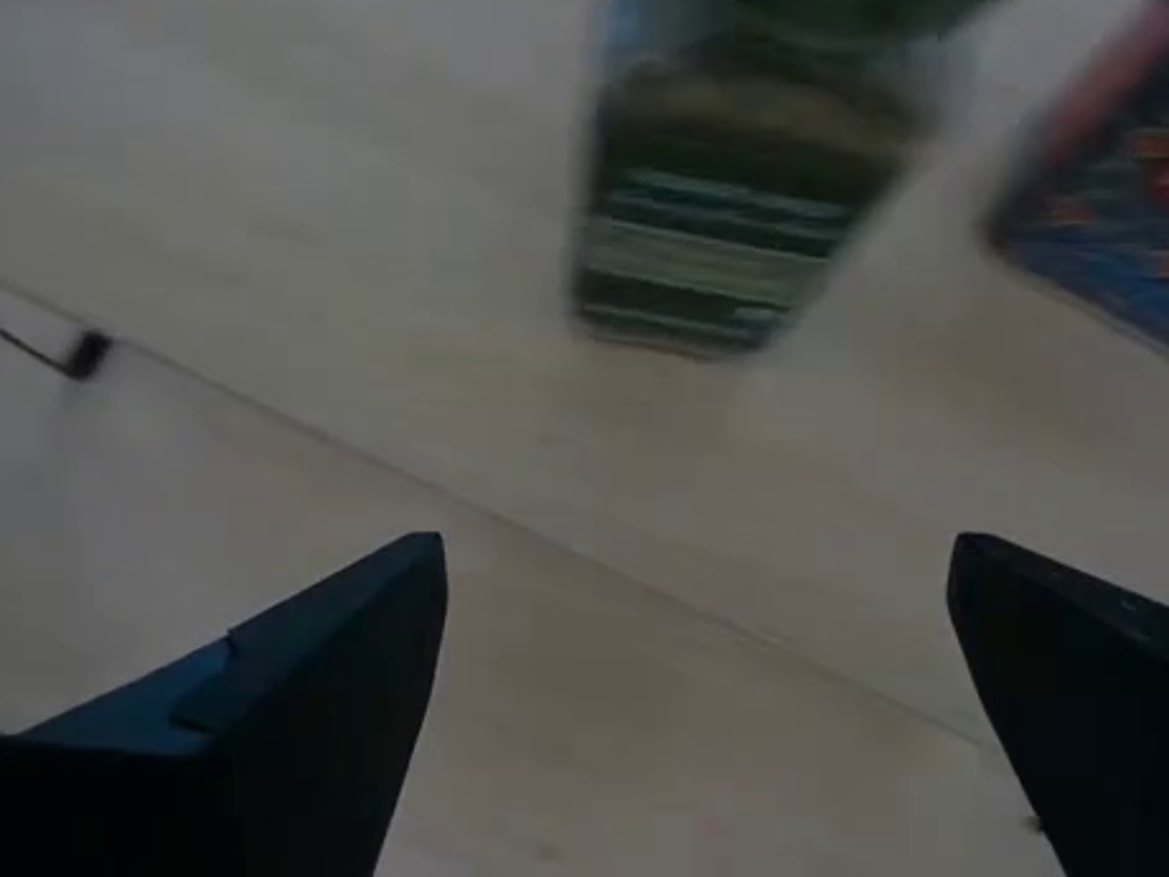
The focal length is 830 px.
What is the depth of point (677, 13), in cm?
8.9
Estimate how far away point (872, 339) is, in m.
0.179
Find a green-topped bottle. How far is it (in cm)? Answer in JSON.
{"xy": [753, 191], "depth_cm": 10.8}
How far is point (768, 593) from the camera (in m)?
0.162
